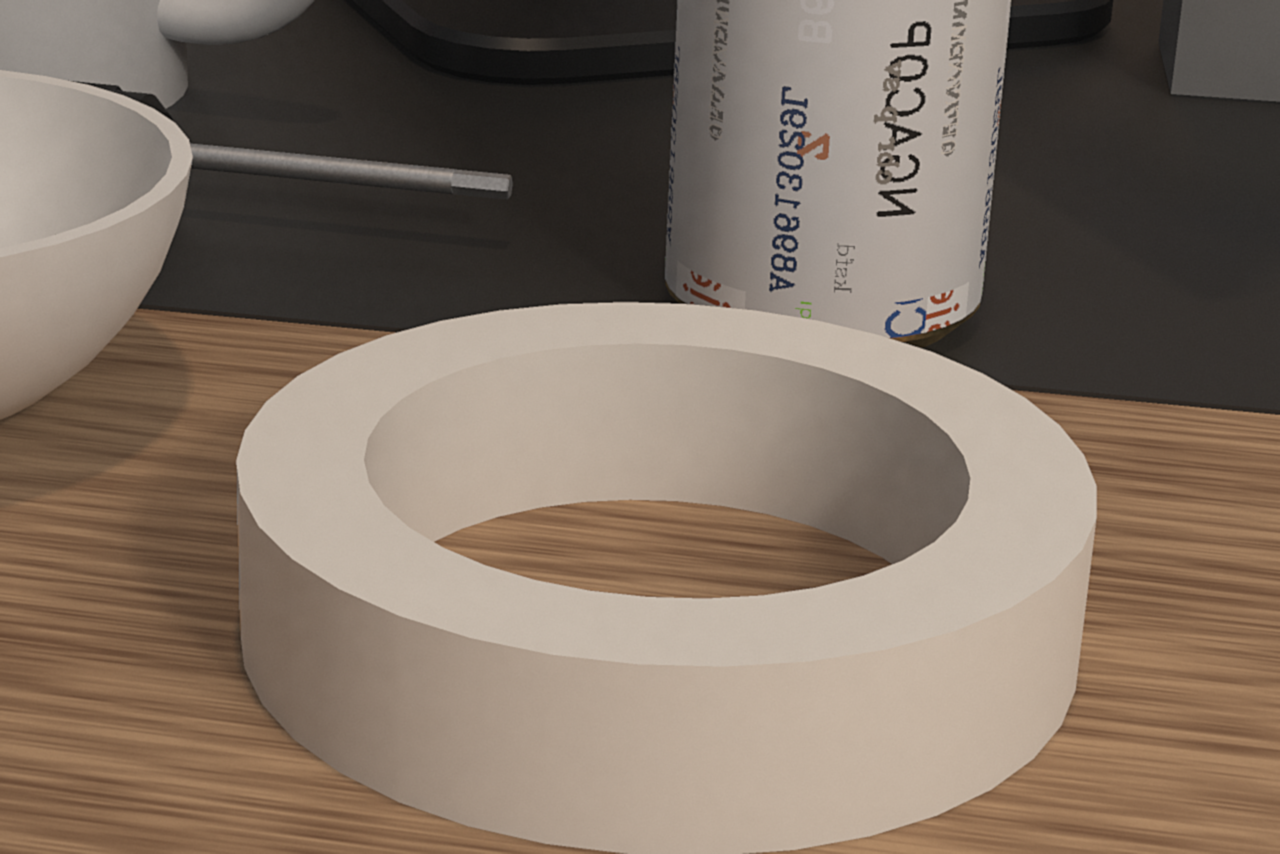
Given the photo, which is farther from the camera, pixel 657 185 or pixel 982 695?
pixel 657 185

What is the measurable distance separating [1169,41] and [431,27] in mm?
161

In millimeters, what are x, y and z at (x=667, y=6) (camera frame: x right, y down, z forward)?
(6, -92, 585)

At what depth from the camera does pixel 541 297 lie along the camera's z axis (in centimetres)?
44.8

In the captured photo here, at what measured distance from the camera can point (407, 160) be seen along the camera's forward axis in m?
0.512

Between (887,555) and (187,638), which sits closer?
(187,638)

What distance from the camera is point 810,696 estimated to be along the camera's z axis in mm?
290

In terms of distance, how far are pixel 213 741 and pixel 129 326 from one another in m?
0.133

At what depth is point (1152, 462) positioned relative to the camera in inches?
15.69

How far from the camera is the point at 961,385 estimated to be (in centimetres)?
36.1

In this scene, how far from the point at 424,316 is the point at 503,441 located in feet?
0.245

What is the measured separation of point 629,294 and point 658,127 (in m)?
0.094

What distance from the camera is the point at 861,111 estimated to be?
407 mm

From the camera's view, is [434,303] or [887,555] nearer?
[887,555]

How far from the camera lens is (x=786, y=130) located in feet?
1.346

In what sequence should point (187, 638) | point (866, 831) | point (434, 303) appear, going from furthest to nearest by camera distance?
point (434, 303) → point (187, 638) → point (866, 831)

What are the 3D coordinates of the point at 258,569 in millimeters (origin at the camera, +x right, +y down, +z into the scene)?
(-45, 17, 316)

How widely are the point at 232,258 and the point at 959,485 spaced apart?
16.6 centimetres

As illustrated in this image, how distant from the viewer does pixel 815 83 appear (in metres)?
0.406

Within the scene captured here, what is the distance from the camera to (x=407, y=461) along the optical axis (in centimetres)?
35.4

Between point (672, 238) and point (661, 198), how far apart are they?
0.062 metres

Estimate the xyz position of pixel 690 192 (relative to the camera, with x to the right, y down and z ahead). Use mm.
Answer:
(8, -38, 427)

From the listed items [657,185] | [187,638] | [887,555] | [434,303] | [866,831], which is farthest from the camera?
[657,185]
